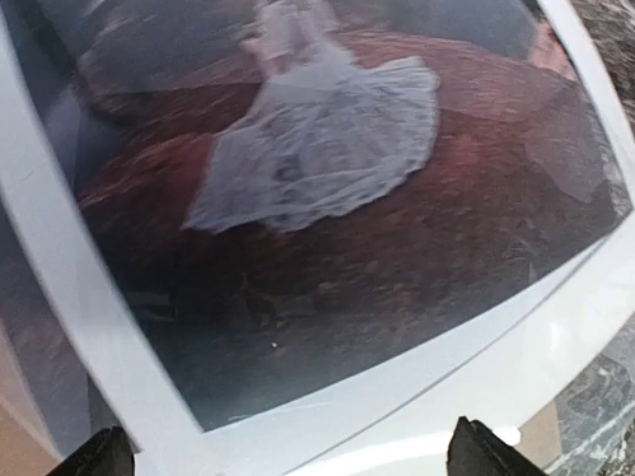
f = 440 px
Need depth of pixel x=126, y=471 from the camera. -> 9 centimetres.
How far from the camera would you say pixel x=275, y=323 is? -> 16 centimetres.
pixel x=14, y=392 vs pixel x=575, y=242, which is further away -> Pixel x=575, y=242.
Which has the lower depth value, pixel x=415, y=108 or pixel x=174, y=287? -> Pixel x=174, y=287.
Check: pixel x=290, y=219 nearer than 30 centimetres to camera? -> Yes.
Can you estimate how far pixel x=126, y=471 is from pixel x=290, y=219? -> 10 centimetres.
